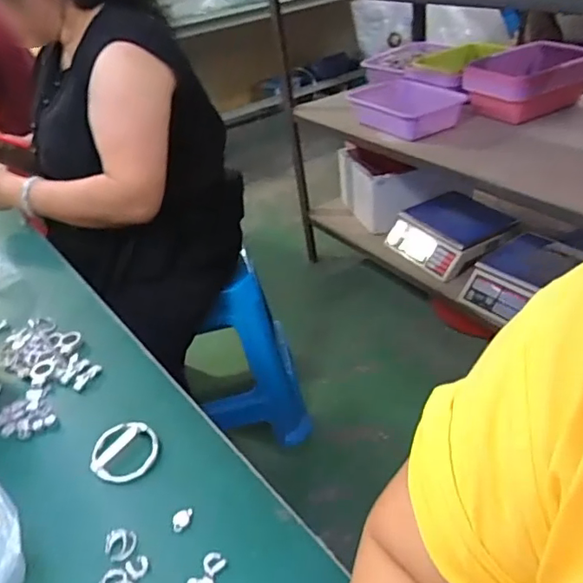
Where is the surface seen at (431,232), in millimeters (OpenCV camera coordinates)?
(385, -161, 1453)

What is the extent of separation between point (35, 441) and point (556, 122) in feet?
3.919

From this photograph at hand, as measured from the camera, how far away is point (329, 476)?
125.6cm

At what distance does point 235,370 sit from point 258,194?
3.233 feet

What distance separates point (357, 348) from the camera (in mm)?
1551

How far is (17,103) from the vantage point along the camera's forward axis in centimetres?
178.0

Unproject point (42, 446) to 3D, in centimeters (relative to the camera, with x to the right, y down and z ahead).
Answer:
(-24.3, 15.2, 53.2)

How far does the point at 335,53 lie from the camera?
8.809 feet

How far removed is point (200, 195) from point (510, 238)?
31.62 inches

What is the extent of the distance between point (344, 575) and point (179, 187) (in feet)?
2.775

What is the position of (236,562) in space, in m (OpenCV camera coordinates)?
(-0.042, 0.206, 0.407)

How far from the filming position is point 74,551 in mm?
435

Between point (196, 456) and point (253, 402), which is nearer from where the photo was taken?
point (196, 456)

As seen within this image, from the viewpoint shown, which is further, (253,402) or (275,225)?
(275,225)

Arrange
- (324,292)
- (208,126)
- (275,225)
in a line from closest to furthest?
(208,126) → (324,292) → (275,225)

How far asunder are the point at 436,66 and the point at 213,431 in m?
1.212

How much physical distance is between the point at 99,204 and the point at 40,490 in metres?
0.491

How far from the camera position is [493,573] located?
0.238 m

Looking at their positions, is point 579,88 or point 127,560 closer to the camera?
point 127,560

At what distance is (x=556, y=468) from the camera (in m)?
0.190

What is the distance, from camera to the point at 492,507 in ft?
0.748

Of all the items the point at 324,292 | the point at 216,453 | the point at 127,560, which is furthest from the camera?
the point at 324,292

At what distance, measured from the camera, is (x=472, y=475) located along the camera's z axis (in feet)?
0.783
